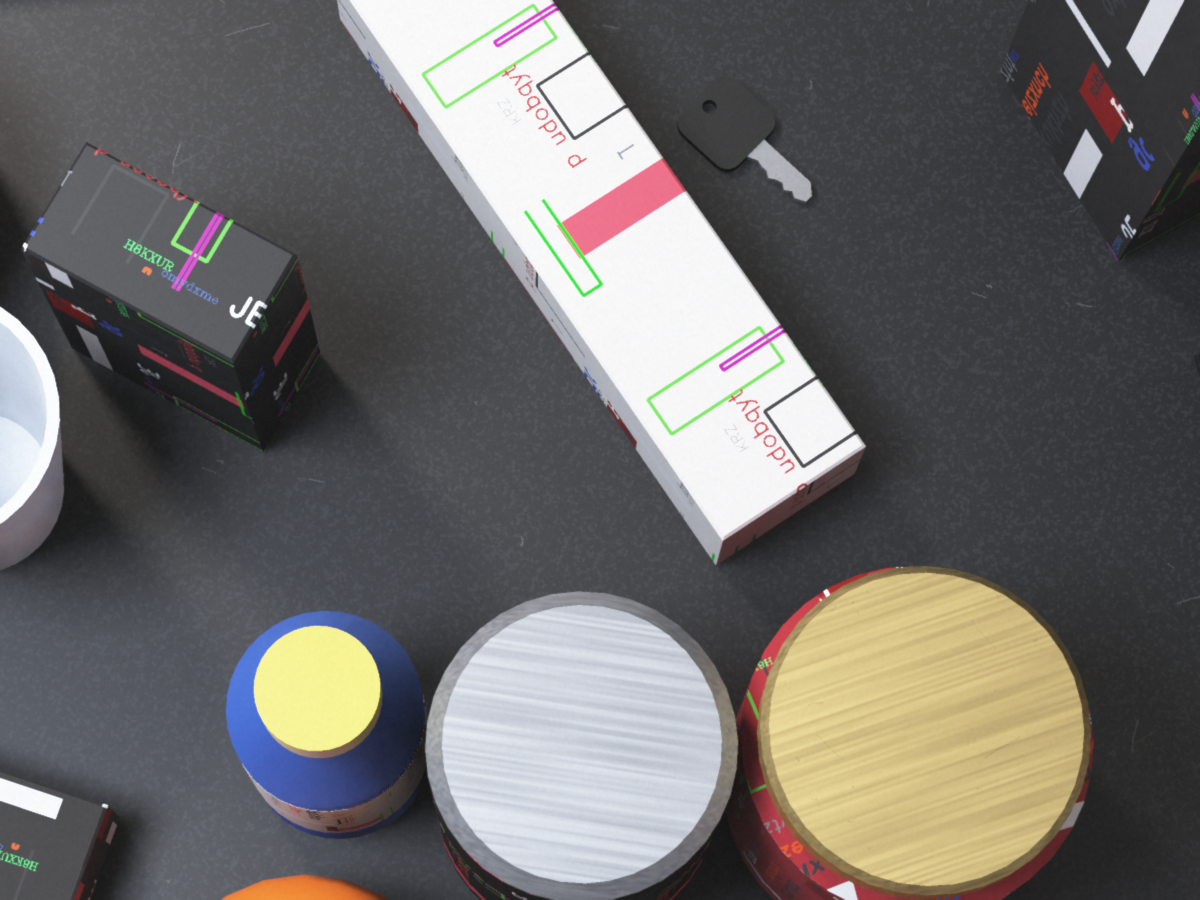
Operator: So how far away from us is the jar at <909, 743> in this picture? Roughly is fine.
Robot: 82 cm.
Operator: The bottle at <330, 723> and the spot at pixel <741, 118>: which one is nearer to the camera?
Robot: The bottle at <330, 723>.
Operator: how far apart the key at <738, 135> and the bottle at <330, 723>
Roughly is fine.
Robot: 23 cm.
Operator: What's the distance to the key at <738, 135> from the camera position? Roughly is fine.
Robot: 96 cm.
